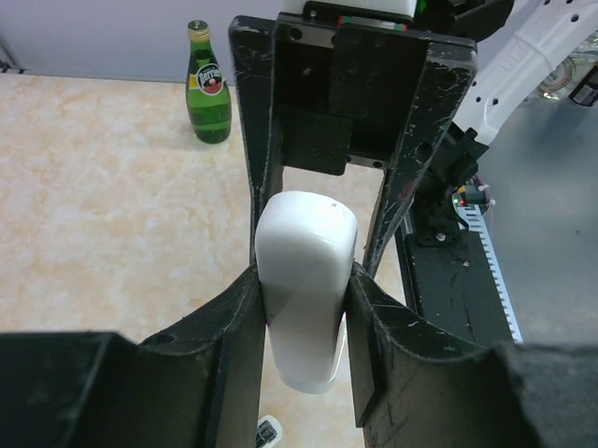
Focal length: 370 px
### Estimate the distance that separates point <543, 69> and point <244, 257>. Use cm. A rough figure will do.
Close to 42 cm.

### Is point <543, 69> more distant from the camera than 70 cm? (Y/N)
N

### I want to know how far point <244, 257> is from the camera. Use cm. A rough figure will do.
51 cm, roughly.

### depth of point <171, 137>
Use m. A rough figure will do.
Estimated at 0.61 m.

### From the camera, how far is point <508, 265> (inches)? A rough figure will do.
Around 21 in.

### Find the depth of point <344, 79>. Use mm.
Around 175 mm.

